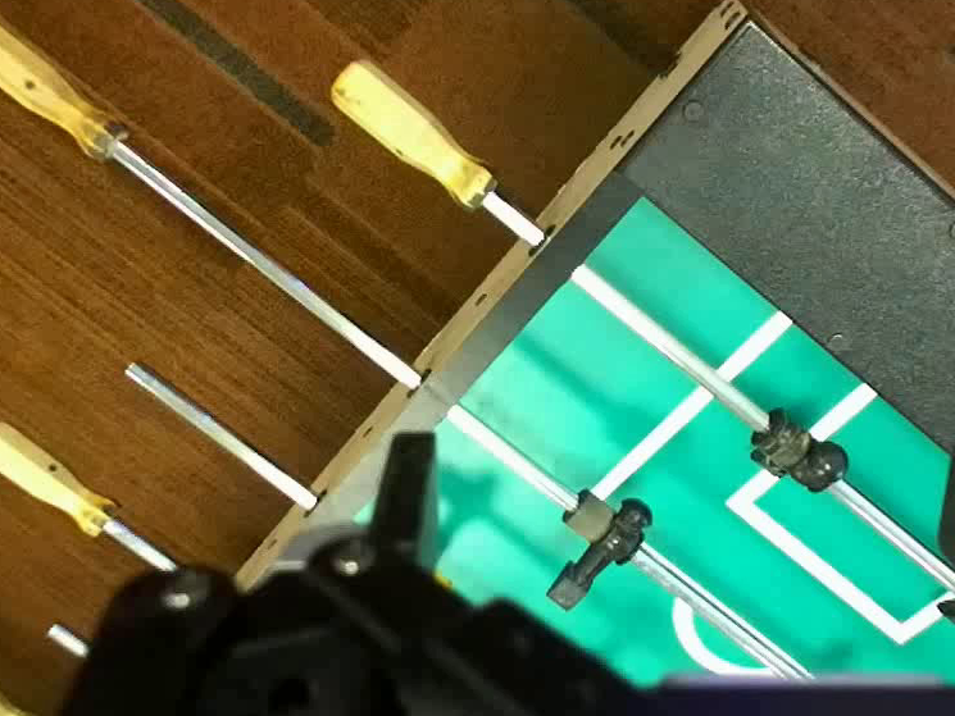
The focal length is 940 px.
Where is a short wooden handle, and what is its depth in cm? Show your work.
Pixel: (410, 137)
Edges: (341, 73), (484, 196)
Size in pixels = sqrt((484 - 341)**2 + (196 - 73)**2) = 189 px
Real size ~ 12.3 cm
Distance = focal length * real size / size in pixels = 940 * 12.3 / 189 = 61.2 cm
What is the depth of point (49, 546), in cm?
197.9
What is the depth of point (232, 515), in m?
1.864
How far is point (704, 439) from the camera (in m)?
0.758
